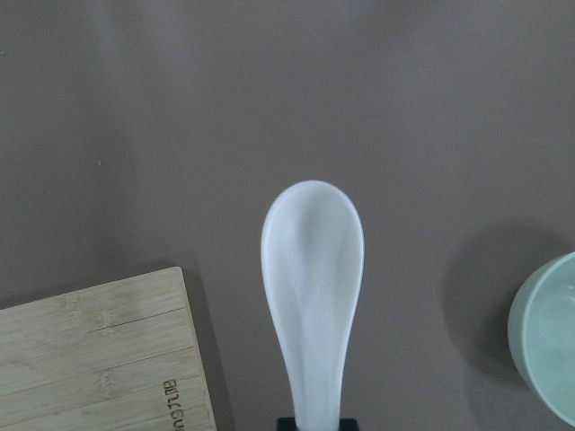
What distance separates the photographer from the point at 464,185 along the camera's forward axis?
14.32 inches

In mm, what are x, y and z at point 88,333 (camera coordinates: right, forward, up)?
(-154, 322, -89)

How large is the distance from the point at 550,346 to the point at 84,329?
0.37 m

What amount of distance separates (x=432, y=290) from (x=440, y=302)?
0.039 feet

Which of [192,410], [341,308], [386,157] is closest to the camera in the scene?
[341,308]

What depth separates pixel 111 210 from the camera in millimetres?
348

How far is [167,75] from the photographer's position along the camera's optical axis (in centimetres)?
36.1

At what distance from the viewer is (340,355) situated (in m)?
0.17

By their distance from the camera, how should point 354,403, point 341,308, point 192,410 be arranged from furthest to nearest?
1. point 354,403
2. point 192,410
3. point 341,308

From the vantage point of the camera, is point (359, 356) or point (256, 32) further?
point (256, 32)

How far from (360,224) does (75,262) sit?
23.8 cm

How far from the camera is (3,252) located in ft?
1.11

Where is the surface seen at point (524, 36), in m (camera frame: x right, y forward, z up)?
(0.217, 0.381, 0.167)

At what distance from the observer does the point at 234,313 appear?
343 millimetres

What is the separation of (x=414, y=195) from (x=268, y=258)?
0.666 feet

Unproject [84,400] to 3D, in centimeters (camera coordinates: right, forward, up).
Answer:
(-15.4, 31.6, -13.8)

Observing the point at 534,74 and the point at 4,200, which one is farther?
the point at 534,74

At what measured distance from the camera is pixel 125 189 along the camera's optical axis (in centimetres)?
35.0

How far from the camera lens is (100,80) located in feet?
1.18

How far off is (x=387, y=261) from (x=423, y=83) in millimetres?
162

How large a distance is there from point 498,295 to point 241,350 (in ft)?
0.72

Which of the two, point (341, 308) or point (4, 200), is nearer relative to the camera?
point (341, 308)

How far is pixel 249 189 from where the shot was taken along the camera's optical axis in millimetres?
355
